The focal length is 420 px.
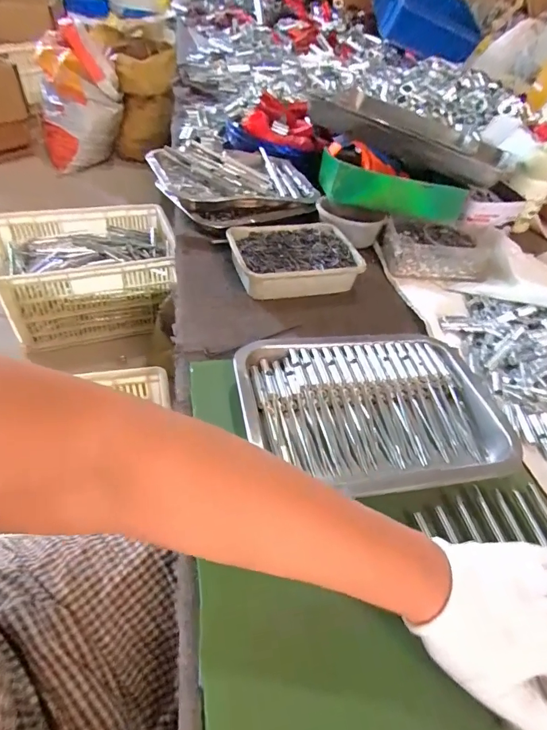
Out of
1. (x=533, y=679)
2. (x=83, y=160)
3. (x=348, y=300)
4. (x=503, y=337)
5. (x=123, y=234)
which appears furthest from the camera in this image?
(x=83, y=160)

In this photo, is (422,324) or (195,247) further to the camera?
(195,247)

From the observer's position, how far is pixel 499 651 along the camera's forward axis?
0.866ft

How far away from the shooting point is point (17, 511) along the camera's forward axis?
21.3 centimetres

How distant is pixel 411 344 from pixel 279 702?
0.354 m

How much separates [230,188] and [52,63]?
4.782 ft

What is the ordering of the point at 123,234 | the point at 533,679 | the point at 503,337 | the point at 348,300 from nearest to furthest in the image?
the point at 533,679 → the point at 503,337 → the point at 348,300 → the point at 123,234

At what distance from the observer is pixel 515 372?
1.607 feet

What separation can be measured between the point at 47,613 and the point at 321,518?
303mm

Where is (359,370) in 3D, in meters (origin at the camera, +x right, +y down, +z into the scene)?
(0.091, 0.005, 0.443)

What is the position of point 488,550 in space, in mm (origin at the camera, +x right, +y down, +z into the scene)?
(162, 140, 312)

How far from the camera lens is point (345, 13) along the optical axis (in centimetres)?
167.0

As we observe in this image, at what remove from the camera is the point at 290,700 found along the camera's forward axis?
10.68 inches

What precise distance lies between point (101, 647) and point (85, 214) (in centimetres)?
113.7

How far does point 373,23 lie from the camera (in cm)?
143.1

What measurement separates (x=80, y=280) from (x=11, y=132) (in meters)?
1.148

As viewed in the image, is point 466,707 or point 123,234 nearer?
point 466,707

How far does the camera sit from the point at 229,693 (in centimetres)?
27.2

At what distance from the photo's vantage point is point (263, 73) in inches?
48.02

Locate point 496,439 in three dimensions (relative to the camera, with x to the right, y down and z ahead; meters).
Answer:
(0.221, 0.073, 0.409)

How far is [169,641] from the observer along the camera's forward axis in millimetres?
420

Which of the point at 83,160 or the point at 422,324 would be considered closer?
the point at 422,324

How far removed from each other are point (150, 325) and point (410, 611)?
3.540ft
